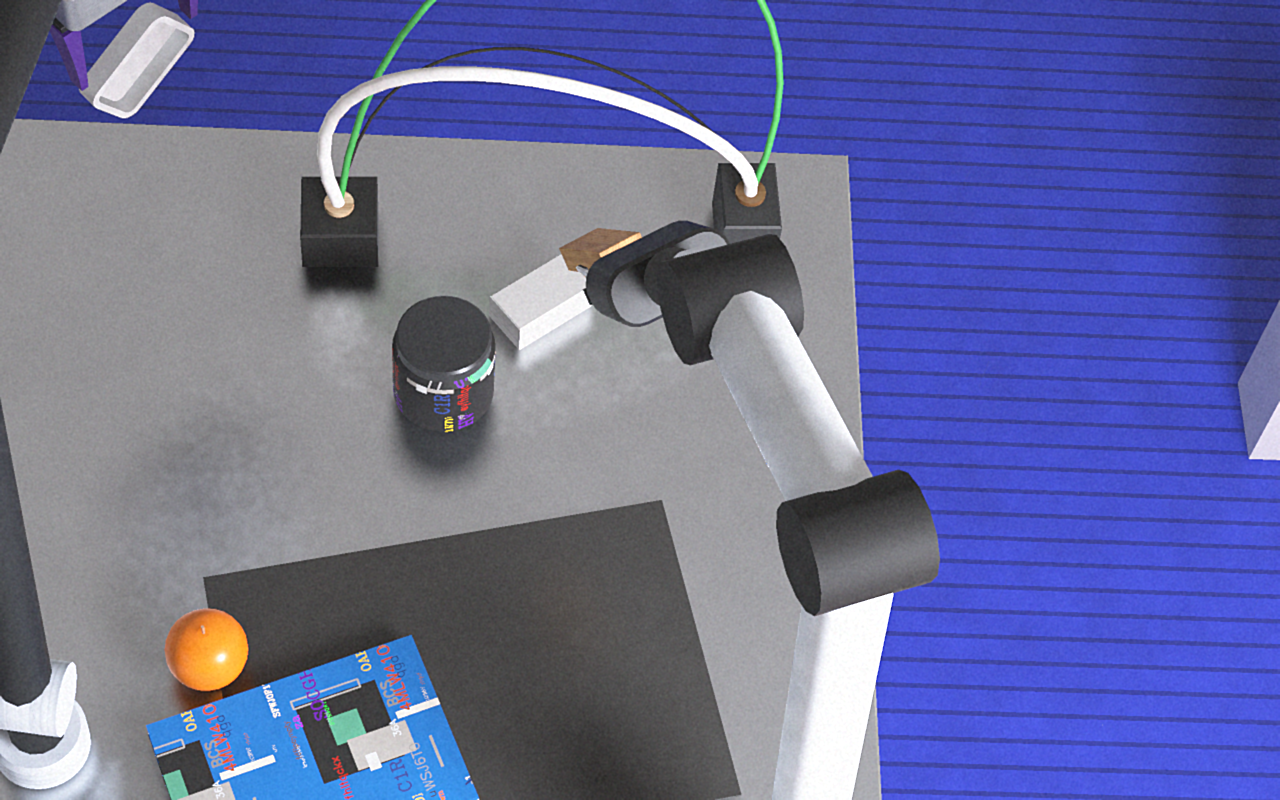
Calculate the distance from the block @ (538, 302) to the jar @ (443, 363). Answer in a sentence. They're about 0.15 meters apart.
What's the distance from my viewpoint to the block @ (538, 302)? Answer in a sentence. Its depth is about 2.27 meters.
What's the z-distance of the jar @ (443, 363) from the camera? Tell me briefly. Estimated at 2.16 meters.
